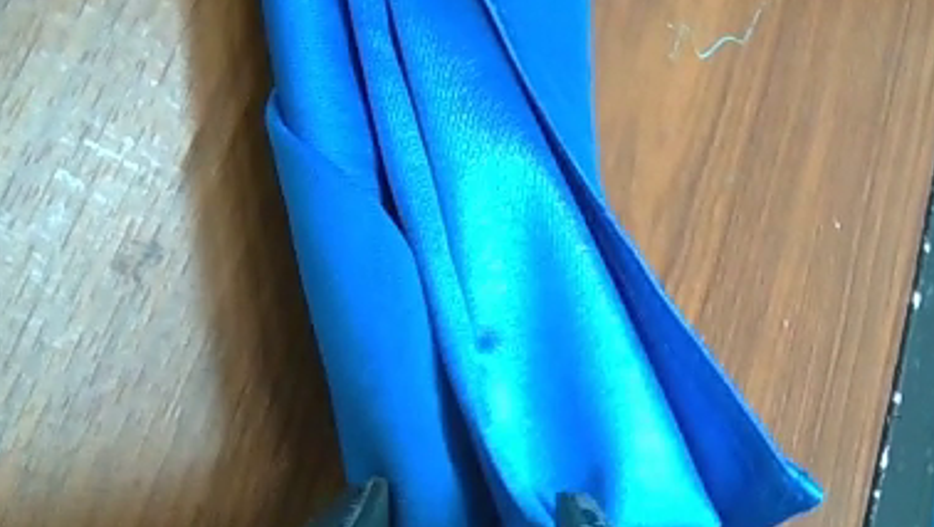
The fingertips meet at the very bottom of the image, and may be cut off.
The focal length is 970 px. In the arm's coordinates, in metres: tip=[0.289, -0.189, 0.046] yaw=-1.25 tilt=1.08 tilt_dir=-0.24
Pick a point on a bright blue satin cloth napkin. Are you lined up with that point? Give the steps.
Bright blue satin cloth napkin: pixel (510, 357)
Going straight down, the gripper lands at: (421, 502)
Gap right in the image ≈ 0.020 m
Gap up in the image ≈ 0.024 m
Image right, in the arm's axes = (cos(yaw), sin(yaw)) = (cos(-1.25), sin(-1.25)) = (0.315, -0.949)
Image up, in the arm's axes = (-sin(yaw), cos(yaw)) = (0.949, 0.315)
Move = gap right × image right + gap up × image up = 0.020 × (0.315, -0.949) + 0.024 × (0.949, 0.315) = (0.029, -0.011) m
Target = tip + move = (0.289, -0.189) + (0.029, -0.011) = (0.318, -0.200) m
Length of the move = √(0.029² + (-0.011)²) = 0.031 m
Lined up (within 0.02 m)? 0.031 ≥ 0.02, so no
